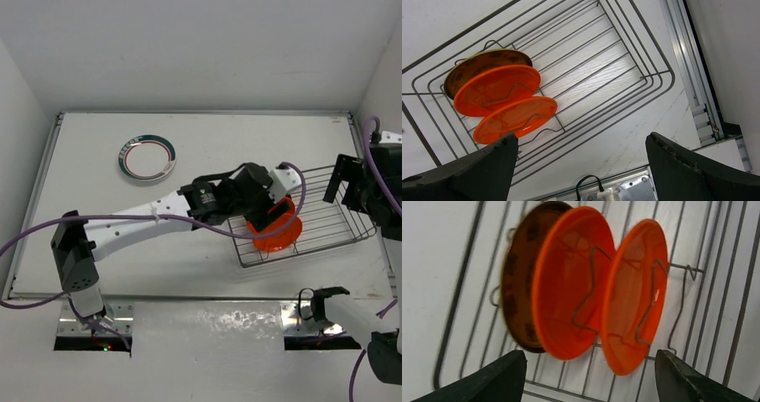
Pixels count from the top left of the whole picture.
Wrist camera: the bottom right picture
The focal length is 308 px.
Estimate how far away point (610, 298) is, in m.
0.235
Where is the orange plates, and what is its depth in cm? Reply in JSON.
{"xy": [571, 291], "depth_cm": 28.7}
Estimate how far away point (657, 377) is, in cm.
14.6
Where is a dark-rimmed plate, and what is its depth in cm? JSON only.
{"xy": [513, 287], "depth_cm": 27.1}
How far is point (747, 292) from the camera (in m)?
0.358
